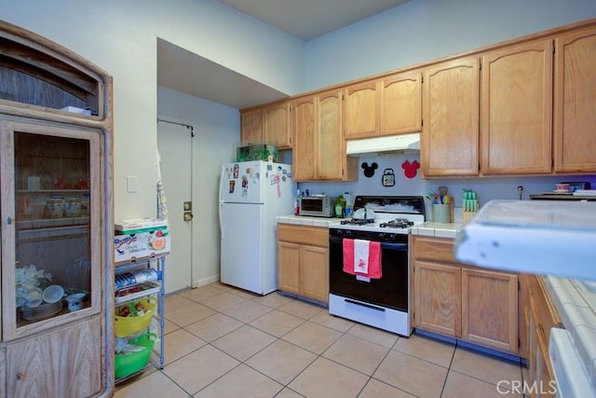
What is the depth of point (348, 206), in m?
3.396
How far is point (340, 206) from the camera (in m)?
3.334
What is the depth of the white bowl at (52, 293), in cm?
165.5
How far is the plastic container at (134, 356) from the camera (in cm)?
188.4
